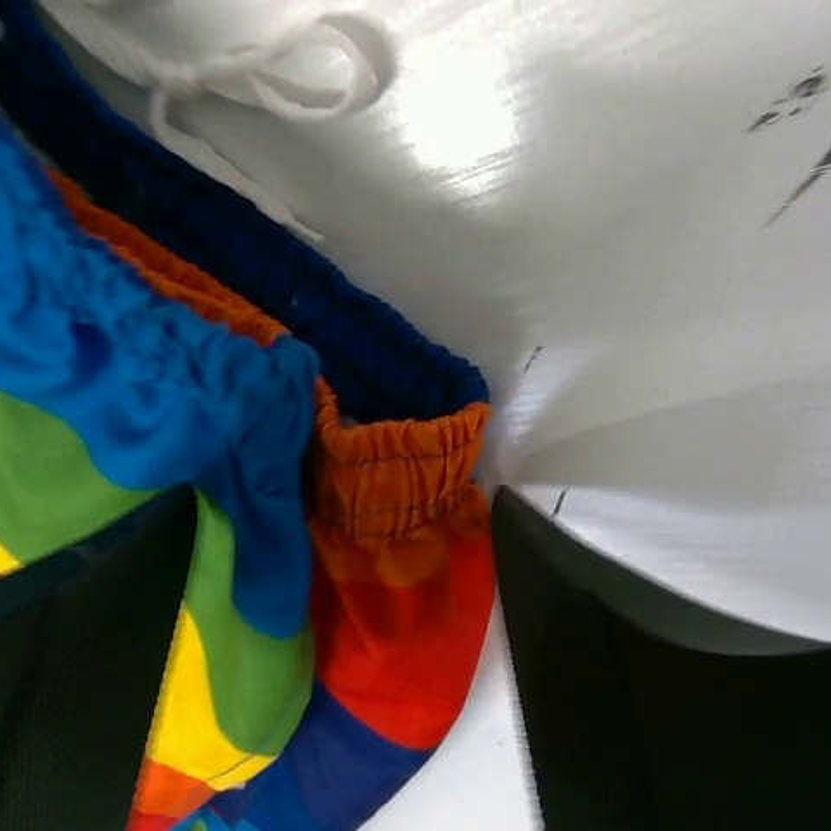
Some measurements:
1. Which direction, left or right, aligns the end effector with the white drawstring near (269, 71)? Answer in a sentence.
Pretty sure it's left.
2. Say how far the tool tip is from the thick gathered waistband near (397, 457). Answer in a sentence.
I estimate 28 millimeters.
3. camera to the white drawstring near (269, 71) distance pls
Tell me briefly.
Depth: 131 millimeters.
